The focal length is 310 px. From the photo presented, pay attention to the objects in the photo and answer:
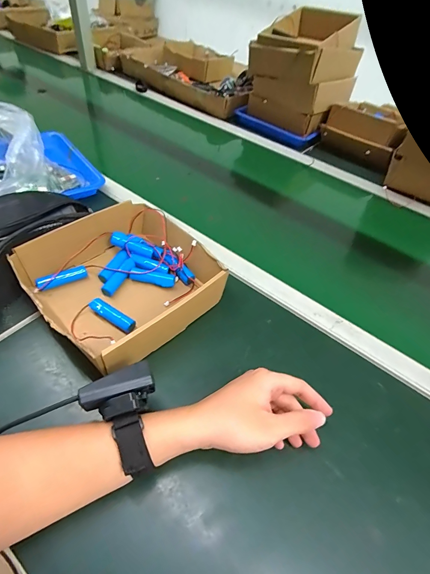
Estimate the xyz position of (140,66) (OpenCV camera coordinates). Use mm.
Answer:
(-241, -707, 1016)

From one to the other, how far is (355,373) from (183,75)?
1.152m

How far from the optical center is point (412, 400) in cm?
38.6

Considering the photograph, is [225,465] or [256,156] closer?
[225,465]

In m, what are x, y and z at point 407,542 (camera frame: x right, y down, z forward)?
(0.181, 0.241, 0.294)

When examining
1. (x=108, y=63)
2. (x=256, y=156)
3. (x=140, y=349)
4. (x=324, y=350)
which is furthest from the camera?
(x=108, y=63)

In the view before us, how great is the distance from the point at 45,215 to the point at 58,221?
0.035m

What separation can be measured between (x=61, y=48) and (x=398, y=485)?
63.29 inches

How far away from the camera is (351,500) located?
1.013 ft

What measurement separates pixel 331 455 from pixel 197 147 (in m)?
0.952

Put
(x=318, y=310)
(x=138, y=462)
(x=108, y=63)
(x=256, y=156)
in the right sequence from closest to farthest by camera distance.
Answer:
1. (x=138, y=462)
2. (x=318, y=310)
3. (x=256, y=156)
4. (x=108, y=63)

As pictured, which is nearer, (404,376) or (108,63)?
(404,376)

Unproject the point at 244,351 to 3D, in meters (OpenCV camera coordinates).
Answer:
(0.039, 0.086, 0.419)

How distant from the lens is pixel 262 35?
30.98 inches

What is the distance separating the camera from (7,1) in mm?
1485

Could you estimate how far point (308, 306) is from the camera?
47.8 centimetres

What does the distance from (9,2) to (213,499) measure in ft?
7.170

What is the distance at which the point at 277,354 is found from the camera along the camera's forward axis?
0.422 metres

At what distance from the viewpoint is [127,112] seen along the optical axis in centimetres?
111.5

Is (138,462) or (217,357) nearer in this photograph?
(138,462)

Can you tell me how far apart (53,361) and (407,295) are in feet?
2.432

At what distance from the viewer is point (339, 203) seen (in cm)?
95.2

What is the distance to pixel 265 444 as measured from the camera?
28.5cm
